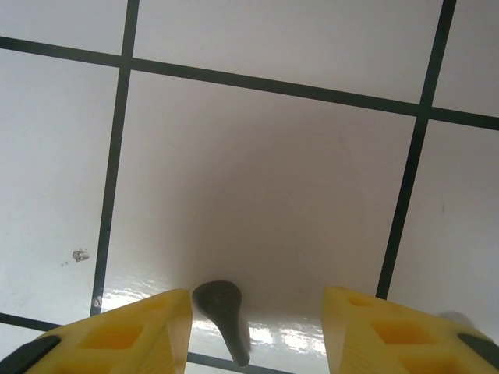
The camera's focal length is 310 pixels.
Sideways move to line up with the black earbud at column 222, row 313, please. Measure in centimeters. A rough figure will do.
left: 1 cm

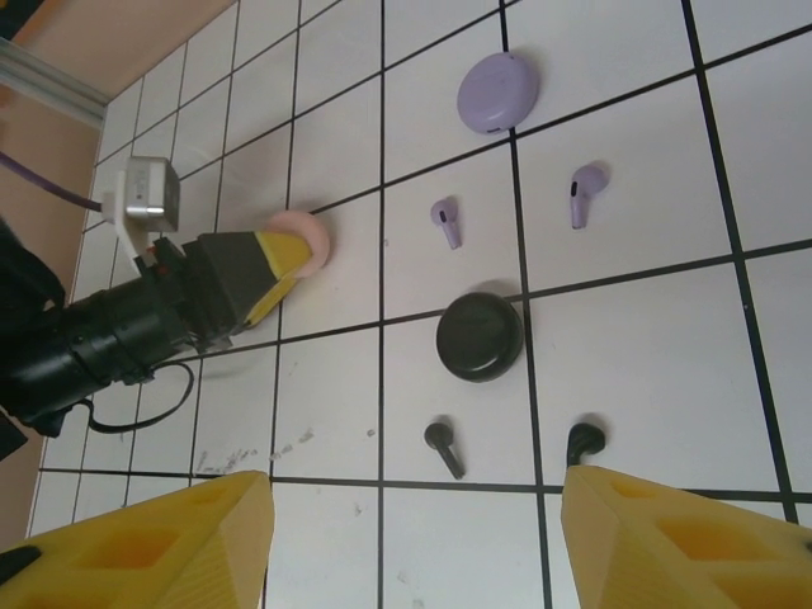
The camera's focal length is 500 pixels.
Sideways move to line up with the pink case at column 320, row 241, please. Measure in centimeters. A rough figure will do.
left: 6 cm

